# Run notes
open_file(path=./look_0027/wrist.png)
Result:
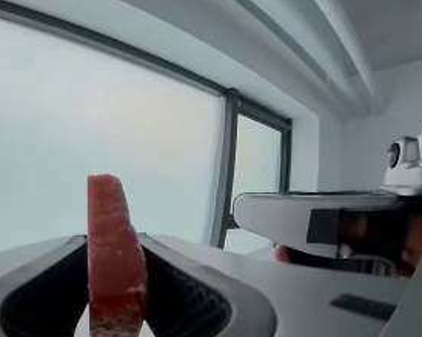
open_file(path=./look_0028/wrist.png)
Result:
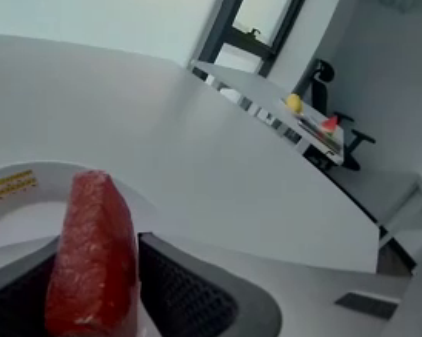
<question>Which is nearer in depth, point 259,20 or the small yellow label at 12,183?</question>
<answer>the small yellow label at 12,183</answer>
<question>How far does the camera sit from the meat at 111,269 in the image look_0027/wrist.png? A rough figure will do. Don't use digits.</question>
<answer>seven centimetres</answer>
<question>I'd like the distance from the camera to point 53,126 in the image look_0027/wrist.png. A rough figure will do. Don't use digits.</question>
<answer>eighty-one centimetres</answer>
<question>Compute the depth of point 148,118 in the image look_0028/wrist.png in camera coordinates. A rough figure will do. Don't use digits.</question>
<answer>thirty-one centimetres</answer>
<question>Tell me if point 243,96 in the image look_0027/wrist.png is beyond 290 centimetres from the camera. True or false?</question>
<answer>false</answer>
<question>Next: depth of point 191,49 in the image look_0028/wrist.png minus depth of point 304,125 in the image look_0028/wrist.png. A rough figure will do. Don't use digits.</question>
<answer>forty-five centimetres</answer>
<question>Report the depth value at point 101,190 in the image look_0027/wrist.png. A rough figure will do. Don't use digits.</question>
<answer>nine centimetres</answer>
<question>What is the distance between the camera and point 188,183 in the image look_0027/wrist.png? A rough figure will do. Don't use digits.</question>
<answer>one hundred forty-four centimetres</answer>
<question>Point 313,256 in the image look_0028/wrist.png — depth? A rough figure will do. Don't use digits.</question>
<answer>twenty-nine centimetres</answer>
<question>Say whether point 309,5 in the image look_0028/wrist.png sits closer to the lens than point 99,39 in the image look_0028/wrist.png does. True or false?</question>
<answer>false</answer>
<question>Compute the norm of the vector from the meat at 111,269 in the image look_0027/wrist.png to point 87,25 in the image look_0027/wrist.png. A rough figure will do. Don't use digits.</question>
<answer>one hundred nine centimetres</answer>
